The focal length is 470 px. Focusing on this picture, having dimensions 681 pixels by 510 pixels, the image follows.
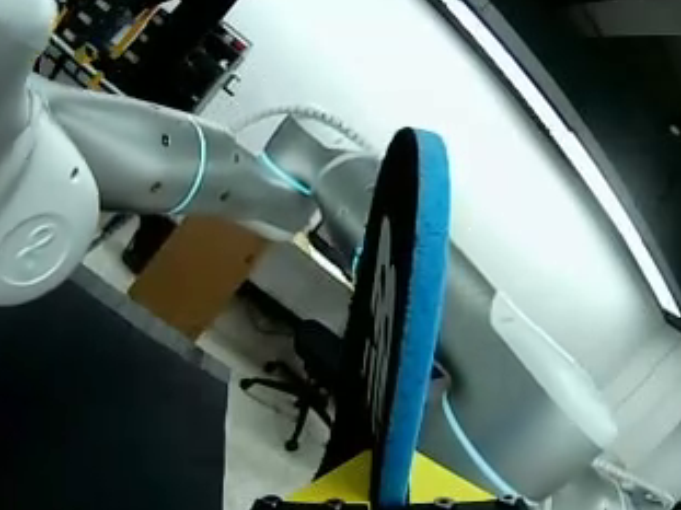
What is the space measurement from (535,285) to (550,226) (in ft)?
1.745

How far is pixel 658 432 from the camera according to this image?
4.000 metres

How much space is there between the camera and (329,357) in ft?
7.922

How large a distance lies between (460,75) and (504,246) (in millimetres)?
1398

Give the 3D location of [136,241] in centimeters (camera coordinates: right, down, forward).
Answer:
(-120.3, -8.6, 254.3)

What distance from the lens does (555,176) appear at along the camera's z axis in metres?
3.435

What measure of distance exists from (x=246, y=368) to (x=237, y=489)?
0.998 meters

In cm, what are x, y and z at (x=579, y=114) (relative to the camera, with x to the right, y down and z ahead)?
(168.5, -103.5, 290.2)

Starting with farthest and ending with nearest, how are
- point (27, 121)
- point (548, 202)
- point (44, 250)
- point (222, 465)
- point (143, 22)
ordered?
point (548, 202), point (143, 22), point (222, 465), point (44, 250), point (27, 121)

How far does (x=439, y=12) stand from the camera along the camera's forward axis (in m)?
2.913

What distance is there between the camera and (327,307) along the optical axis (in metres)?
3.416

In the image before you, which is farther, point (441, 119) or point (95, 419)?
point (441, 119)

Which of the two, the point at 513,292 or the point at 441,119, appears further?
the point at 513,292

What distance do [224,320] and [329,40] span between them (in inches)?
79.15

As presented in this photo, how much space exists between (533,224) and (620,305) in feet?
4.766

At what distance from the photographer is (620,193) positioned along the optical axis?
10.216 ft

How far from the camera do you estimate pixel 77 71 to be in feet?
8.838

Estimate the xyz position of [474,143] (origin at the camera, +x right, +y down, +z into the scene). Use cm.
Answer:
(97.1, -83.5, 325.3)

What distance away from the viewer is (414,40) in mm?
2960

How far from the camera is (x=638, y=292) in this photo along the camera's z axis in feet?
12.862

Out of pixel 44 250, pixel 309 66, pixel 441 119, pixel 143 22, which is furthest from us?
pixel 441 119

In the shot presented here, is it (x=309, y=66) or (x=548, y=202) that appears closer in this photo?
(x=309, y=66)

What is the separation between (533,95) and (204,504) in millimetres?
3111
